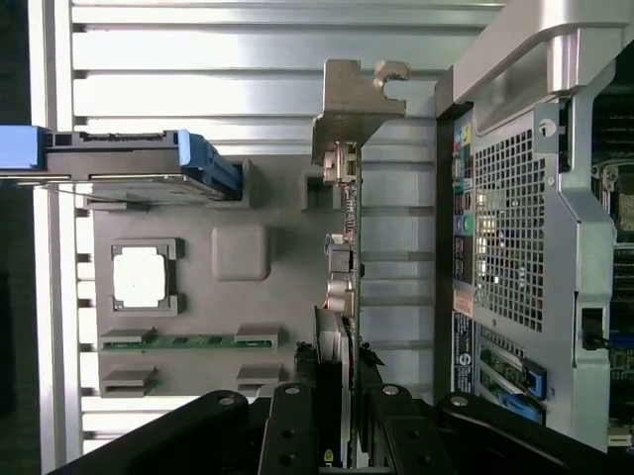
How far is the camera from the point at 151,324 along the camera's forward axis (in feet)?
1.10

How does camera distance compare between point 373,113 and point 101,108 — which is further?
point 101,108

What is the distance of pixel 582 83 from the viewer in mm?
178

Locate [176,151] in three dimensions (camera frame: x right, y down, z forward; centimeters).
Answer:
(-6.6, -4.3, 18.4)

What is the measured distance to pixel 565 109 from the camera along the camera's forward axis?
192 mm

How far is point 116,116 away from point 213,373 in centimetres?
24.1

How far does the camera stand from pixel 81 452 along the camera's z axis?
1.143 feet

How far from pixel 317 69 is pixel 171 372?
0.29 meters

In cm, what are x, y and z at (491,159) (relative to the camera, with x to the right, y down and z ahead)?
(11.8, -5.5, 26.1)

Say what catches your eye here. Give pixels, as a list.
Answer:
- gpu (342, 247)

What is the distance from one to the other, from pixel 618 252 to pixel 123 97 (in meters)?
0.45

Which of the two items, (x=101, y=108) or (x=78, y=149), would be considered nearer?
(x=78, y=149)

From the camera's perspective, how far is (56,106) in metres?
0.34

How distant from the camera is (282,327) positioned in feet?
1.12

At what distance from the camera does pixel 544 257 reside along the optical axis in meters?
0.20

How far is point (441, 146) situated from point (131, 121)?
26.9 centimetres

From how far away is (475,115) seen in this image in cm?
28.7

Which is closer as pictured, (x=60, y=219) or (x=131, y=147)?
(x=131, y=147)
